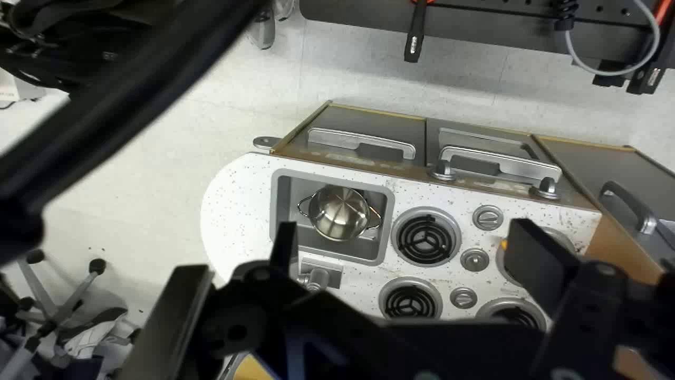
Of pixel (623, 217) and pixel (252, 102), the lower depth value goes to pixel (623, 217).
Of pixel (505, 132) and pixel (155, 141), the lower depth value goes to pixel (505, 132).
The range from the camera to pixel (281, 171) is 0.81 m.
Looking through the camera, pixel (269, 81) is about 1.43 m away.
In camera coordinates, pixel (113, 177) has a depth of 1.76 m.
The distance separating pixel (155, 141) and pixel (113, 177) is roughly 0.32 m.
